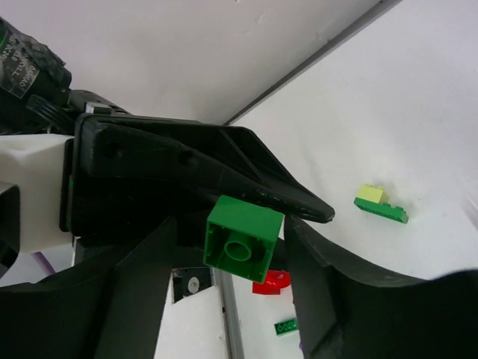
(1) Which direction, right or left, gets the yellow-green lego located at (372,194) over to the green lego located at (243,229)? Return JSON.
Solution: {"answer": "left"}
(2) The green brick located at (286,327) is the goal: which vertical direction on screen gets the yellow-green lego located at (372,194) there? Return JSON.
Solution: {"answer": "down"}
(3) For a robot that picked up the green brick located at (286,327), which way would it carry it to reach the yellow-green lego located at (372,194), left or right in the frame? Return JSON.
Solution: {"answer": "right"}
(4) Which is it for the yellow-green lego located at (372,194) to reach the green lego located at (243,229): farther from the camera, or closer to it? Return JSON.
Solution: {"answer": "closer"}
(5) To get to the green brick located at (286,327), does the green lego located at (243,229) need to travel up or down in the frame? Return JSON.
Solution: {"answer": "down"}
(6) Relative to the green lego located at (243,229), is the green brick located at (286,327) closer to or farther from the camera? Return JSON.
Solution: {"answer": "farther"}
